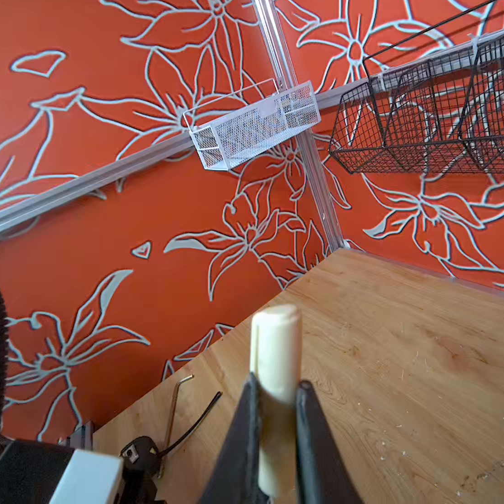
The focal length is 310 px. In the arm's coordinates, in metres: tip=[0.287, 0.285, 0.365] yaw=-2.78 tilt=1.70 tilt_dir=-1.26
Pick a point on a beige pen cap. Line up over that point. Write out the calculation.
Beige pen cap: at (275, 351)
Going straight down, the gripper lands at: (275, 397)
Offset right in the image ≈ 0.008 m
Offset up in the image ≈ -0.005 m (measured parallel to the ground, though from here the point appears above the landing spot)
Image right, in the arm's axes = (cos(yaw), sin(yaw)) = (cos(-2.78), sin(-2.78)) = (-0.935, -0.354)
Image up, in the arm's axes = (-sin(yaw), cos(yaw)) = (0.354, -0.935)
Move = offset right × image right + offset up × image up = 0.008 × (-0.935, -0.354) + (-0.005) × (0.354, -0.935) = (-0.009, 0.002) m
New position = tip + move = (0.287, 0.285) + (-0.009, 0.002) = (0.278, 0.287) m
Distance to move = √((-0.009)² + 0.002²) = 0.009 m
Lined up before moving (within 0.02 m)? 0.009 < 0.02, so yes
